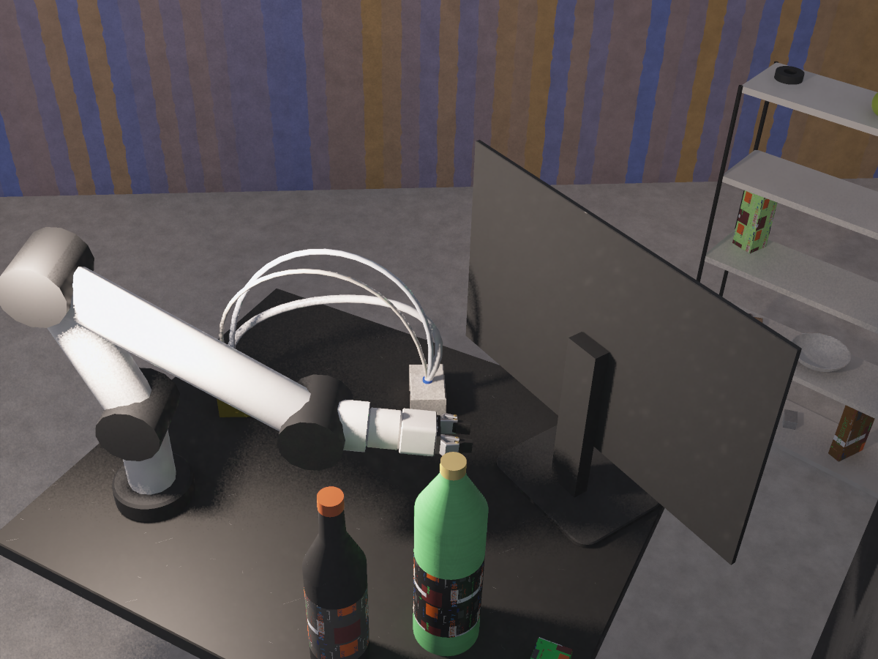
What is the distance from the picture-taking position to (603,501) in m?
1.510

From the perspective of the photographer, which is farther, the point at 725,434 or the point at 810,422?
the point at 810,422

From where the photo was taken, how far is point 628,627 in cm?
238.4

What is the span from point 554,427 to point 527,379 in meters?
0.122

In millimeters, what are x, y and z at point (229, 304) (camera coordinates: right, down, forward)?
(-308, -36, 1479)

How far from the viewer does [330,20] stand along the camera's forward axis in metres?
3.557

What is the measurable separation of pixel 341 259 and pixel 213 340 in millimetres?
2278

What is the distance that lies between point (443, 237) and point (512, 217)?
2281 millimetres

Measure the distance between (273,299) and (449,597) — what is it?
33.36 inches

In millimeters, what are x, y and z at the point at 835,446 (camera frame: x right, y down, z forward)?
(1105, 325, 2805)

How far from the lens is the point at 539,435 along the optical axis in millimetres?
1620

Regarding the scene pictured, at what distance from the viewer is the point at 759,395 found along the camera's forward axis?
45.56 inches

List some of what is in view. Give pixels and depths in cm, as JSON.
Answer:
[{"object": "monitor", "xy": [619, 367], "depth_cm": 135.7}]

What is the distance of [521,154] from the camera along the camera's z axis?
3.948 m

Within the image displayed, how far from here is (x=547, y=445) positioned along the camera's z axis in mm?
1602

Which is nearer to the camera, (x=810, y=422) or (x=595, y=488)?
(x=595, y=488)

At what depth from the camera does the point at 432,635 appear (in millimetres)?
1284

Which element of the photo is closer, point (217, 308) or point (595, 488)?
point (595, 488)
